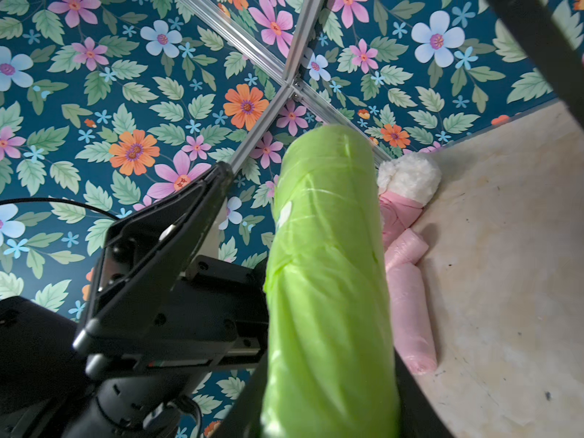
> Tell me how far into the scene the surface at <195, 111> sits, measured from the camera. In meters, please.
0.667 m
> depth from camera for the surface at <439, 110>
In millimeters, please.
491 mm
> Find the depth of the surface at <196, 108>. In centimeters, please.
66.7 cm
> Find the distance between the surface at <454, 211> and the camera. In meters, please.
0.387 m
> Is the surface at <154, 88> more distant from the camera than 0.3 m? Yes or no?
yes
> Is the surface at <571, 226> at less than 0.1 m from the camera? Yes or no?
no
